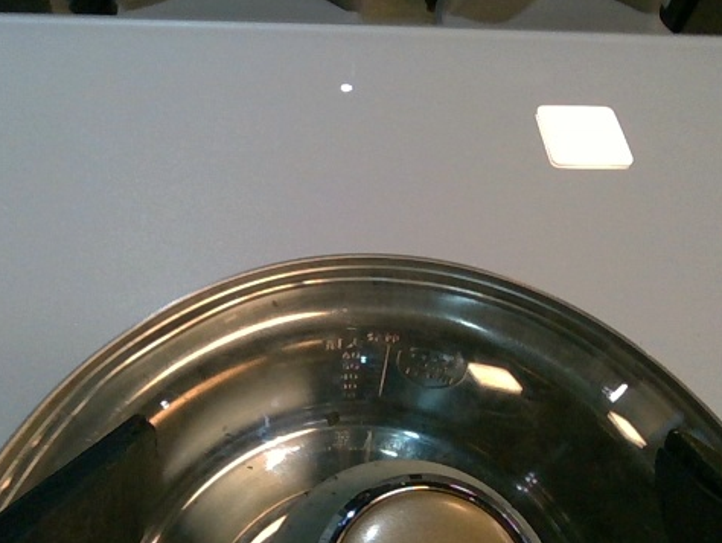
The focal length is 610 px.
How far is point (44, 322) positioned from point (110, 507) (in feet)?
1.05

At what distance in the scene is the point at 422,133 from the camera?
19.16 inches

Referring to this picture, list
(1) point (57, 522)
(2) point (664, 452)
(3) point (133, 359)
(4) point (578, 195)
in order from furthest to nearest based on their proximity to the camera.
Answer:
(4) point (578, 195), (3) point (133, 359), (2) point (664, 452), (1) point (57, 522)

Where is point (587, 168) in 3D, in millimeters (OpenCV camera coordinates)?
(172, -78, 472)

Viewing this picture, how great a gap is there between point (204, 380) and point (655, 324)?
0.30 metres

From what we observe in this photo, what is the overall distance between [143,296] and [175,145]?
0.14 meters

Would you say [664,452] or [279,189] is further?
[279,189]

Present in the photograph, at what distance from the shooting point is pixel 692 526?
0.292ft

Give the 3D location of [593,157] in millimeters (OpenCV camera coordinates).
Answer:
(179, -87, 480)

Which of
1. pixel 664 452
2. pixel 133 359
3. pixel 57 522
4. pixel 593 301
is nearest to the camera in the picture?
pixel 57 522

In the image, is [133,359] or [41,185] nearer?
[133,359]

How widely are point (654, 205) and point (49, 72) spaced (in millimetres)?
494

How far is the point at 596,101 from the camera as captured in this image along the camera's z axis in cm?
52.4

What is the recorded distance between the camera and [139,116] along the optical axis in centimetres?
48.4

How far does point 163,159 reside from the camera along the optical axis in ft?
1.49

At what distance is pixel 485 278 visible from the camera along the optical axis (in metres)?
0.22

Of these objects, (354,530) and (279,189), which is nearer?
(354,530)

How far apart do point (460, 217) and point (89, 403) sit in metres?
0.31

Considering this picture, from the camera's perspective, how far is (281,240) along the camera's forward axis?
410 millimetres

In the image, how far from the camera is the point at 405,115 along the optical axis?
50.0 centimetres

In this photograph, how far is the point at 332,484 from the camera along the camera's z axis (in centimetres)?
12.9

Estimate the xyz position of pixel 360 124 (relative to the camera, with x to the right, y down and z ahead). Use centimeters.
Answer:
(-0.1, -11.6, 49.1)

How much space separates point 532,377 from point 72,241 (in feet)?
1.05
